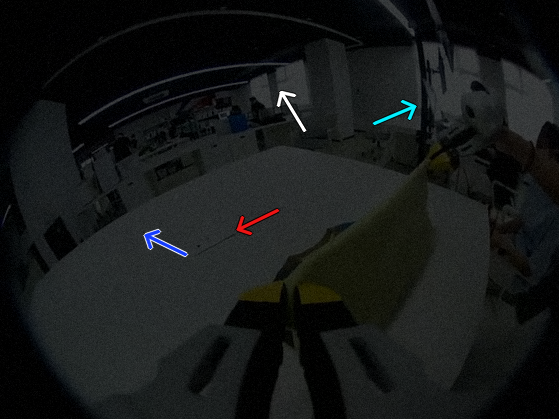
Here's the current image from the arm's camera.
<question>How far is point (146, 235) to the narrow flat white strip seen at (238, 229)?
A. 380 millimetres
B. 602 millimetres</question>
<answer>A</answer>
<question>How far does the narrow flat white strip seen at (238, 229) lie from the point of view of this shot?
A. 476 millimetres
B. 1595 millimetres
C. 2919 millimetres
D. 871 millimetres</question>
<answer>A</answer>
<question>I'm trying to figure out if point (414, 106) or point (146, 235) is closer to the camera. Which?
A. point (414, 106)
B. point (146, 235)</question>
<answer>B</answer>
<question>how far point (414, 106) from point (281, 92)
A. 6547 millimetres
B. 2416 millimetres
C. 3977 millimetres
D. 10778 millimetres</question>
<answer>C</answer>
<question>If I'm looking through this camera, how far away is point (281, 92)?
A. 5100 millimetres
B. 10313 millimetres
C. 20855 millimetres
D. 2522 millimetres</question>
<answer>A</answer>
